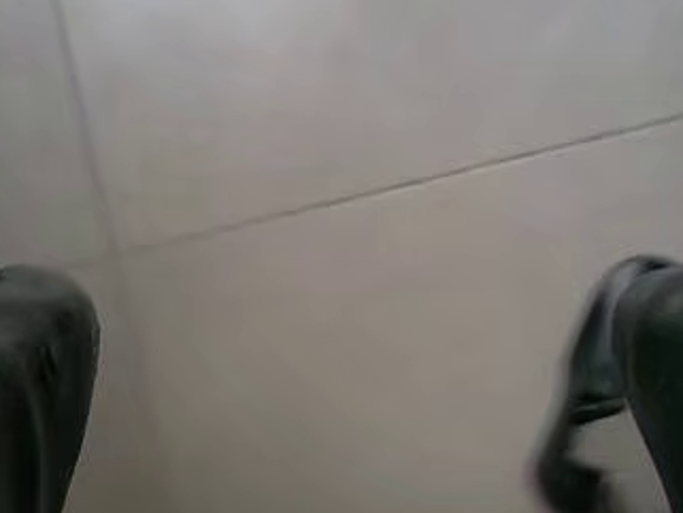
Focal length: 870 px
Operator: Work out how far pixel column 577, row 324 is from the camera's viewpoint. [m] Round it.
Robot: 0.64
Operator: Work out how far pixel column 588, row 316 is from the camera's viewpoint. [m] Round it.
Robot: 0.64
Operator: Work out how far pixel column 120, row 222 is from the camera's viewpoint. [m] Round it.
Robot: 0.70
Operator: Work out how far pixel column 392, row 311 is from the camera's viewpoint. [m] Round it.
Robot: 0.66
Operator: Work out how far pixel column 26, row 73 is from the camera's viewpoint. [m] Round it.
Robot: 0.71
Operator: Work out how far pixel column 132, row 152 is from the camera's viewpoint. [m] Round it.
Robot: 0.70
